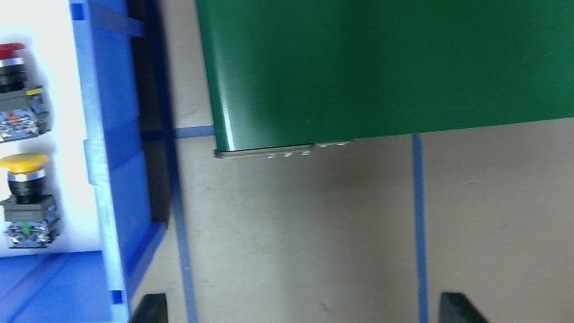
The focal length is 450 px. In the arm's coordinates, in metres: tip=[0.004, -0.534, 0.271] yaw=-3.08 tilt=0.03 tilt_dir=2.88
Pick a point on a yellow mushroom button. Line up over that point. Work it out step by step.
Yellow mushroom button: pixel (23, 163)
Spot straight below the gripper: (278, 165)
Gap right in the picture: about -0.214 m
Gap up in the picture: about 0.018 m
Picture right, in the arm's axes = (cos(yaw), sin(yaw)) = (cos(-3.08), sin(-3.08)) = (-0.998, -0.062)
Picture up, in the arm's axes = (-sin(yaw), cos(yaw)) = (0.062, -0.998)
Move = gap right * picture right + gap up * picture up = -0.214 * (-0.998, -0.062) + 0.018 * (0.062, -0.998) = (0.215, -0.005) m
Target = tip + move = (0.004, -0.534) + (0.215, -0.005) = (0.219, -0.539) m
Distance to move = sqrt(0.215^2 + (-0.005)^2) = 0.215 m
Lined up already (within 0.02 m)? 0.215 >= 0.02, so no
